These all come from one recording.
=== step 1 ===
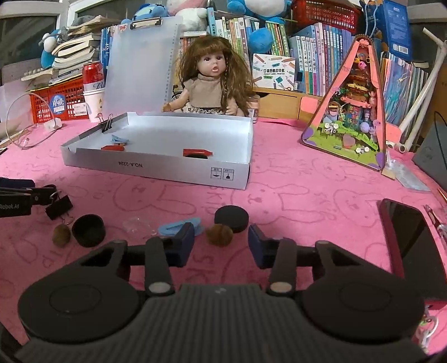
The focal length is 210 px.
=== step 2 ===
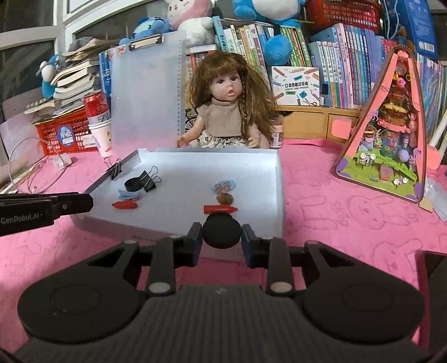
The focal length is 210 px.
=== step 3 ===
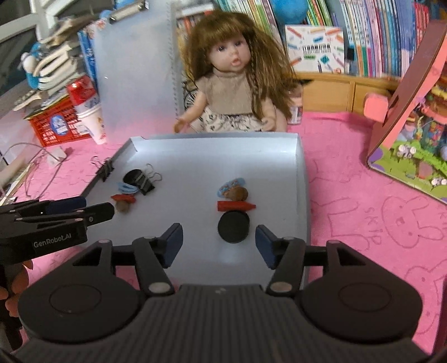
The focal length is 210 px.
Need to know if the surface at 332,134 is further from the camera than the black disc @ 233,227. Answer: yes
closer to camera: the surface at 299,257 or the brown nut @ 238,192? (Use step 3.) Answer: the surface at 299,257
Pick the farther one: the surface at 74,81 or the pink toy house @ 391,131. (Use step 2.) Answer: the surface at 74,81
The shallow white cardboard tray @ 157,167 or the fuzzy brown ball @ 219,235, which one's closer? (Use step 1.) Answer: the fuzzy brown ball
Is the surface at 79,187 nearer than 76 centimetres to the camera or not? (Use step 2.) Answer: yes
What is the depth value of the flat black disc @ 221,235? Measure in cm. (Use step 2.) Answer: 14.1 centimetres
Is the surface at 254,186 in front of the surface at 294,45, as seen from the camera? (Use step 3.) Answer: yes
